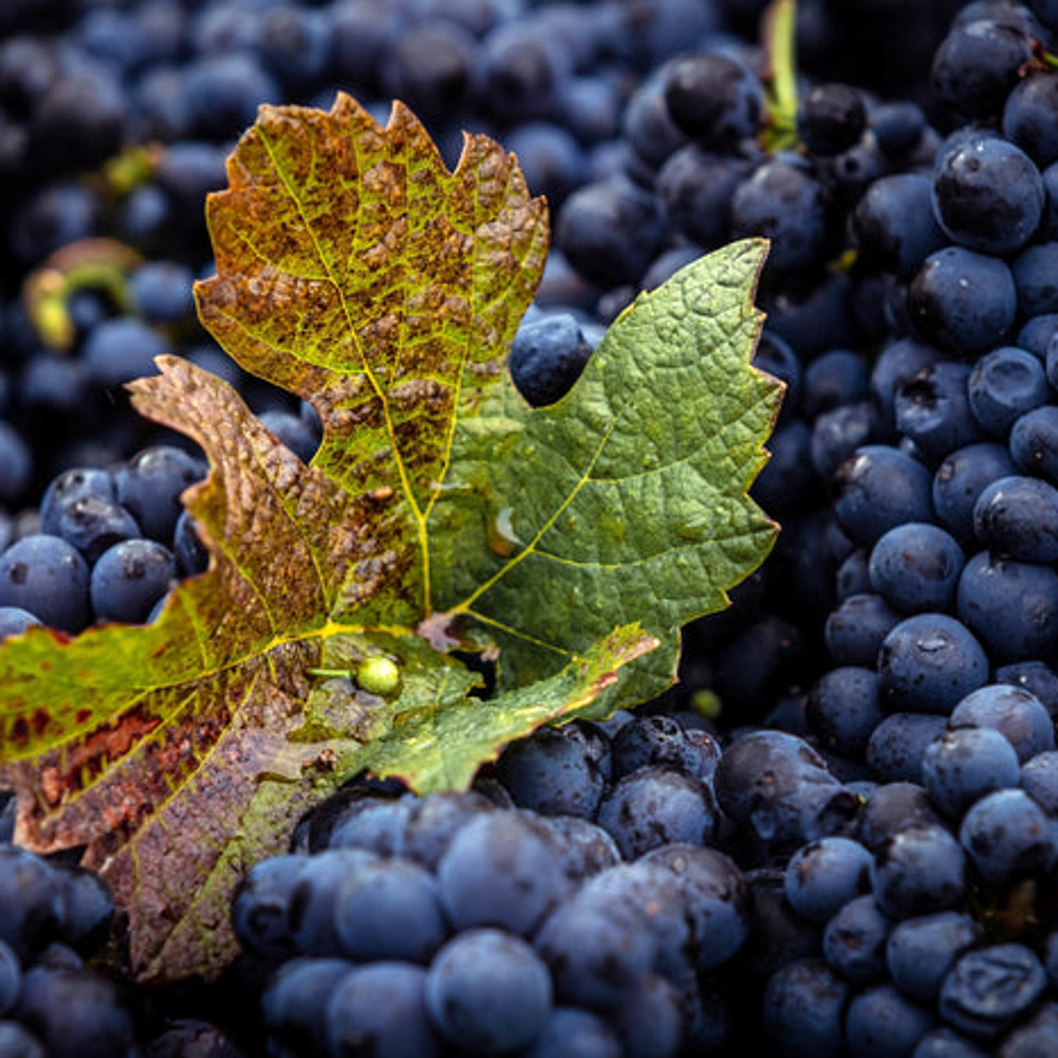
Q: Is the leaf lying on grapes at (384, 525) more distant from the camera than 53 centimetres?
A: Nope.
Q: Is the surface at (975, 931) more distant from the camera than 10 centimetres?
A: Yep.
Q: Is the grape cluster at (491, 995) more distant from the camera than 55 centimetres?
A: Nope.
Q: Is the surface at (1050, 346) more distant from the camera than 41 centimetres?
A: Nope.
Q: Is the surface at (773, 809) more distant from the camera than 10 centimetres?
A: Yep.
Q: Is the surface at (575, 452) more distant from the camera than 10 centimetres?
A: Yep.
